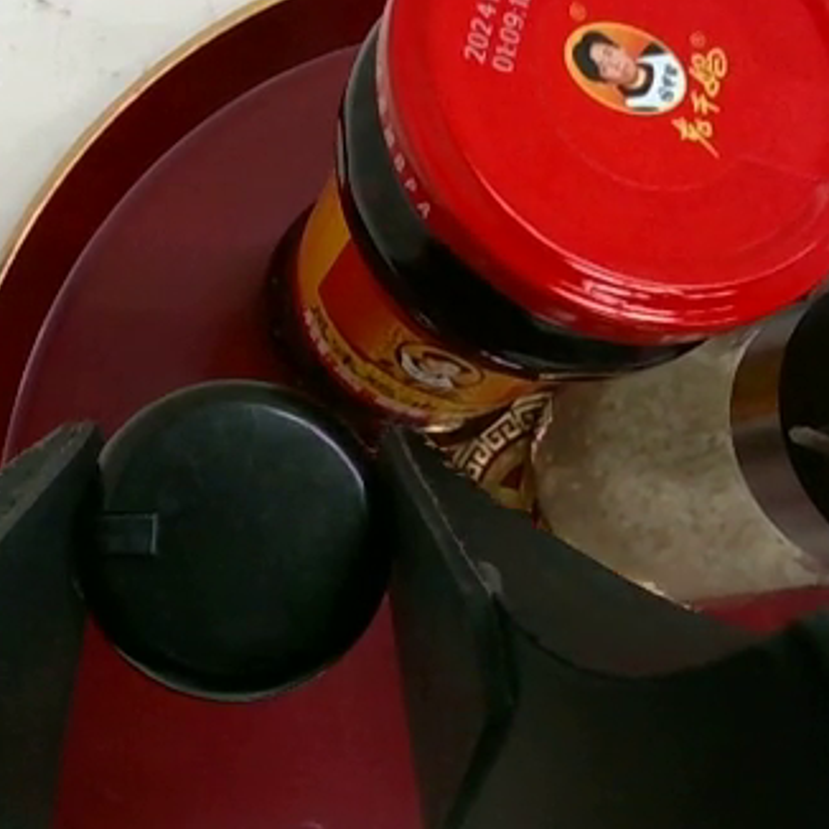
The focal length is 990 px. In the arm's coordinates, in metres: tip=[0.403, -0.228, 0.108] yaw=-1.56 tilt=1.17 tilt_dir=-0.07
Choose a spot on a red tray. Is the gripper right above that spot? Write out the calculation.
Red tray: at (212, 820)
Going straight down, the gripper lands at: (237, 449)
Gap right in the picture ≈ 0.008 m, after correcting for the viewing angle (in raw pixels, the point is left of the landing spot)
Gap up in the picture ≈ -0.066 m
Picture right, in the arm's axes = (cos(yaw), sin(yaw)) = (cos(-1.56), sin(-1.56)) = (0.011, -1.000)
Picture up, in the arm's axes = (-sin(yaw), cos(yaw)) = (1.000, 0.011)
Move = gap right × picture right + gap up × picture up = 0.008 × (0.011, -1.000) + (-0.066) × (1.000, 0.011) = (-0.066, -0.009) m
New position = tip + move = (0.403, -0.228) + (-0.066, -0.009) = (0.337, -0.237) m
Length of the move = √((-0.066)² + (-0.009)²) = 0.067 m
Lined up (within 0.02 m)? 0.067 ≥ 0.02, so no
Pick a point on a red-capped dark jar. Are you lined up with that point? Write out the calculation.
Red-capped dark jar: at (611, 136)
Going straight down, the gripper lands at: (237, 449)
Gap right in the picture ≈ 0.038 m
Gap up in the picture ≈ 0.031 m
Picture right, in the arm's axes = (cos(yaw), sin(yaw)) = (cos(-1.56), sin(-1.56)) = (0.011, -1.000)
Picture up, in the arm's axes = (-sin(yaw), cos(yaw)) = (1.000, 0.011)
Move = gap right × picture right + gap up × picture up = 0.038 × (0.011, -1.000) + 0.031 × (1.000, 0.011) = (0.031, -0.038) m
New position = tip + move = (0.403, -0.228) + (0.031, -0.038) = (0.434, -0.266) m
Length of the move = √(0.031² + (-0.038)²) = 0.049 m
Lined up (within 0.02 m)? 0.049 ≥ 0.02, so no
